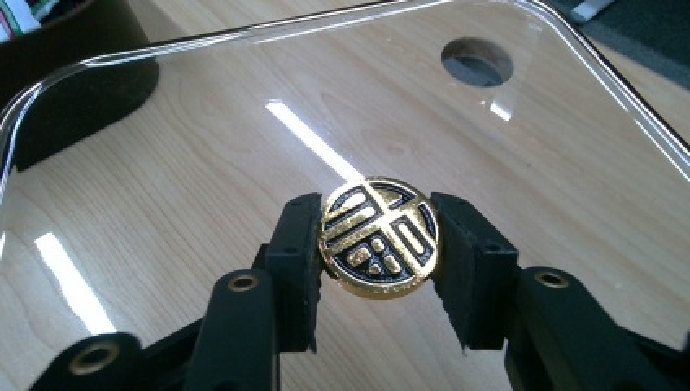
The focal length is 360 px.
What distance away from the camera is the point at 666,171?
0.674 feet

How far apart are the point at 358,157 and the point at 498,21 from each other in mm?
166

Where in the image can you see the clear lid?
[244, 31]

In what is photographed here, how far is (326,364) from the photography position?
0.153 m

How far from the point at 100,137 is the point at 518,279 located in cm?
23.0

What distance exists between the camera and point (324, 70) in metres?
0.236

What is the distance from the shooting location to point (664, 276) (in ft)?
0.576

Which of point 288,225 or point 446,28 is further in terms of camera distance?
point 446,28

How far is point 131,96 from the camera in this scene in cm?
21.0

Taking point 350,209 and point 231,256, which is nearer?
point 350,209

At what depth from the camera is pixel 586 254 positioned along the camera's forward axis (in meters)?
0.179

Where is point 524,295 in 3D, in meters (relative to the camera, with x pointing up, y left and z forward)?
(-0.018, -0.033, 0.064)

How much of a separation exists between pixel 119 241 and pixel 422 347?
0.155m

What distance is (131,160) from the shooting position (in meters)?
0.199

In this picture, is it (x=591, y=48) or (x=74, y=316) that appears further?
(x=591, y=48)

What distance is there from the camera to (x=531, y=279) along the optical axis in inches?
2.59

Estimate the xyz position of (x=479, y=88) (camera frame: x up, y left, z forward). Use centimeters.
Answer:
(7.0, -8.9, 23.2)

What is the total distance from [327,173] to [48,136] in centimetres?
15.2
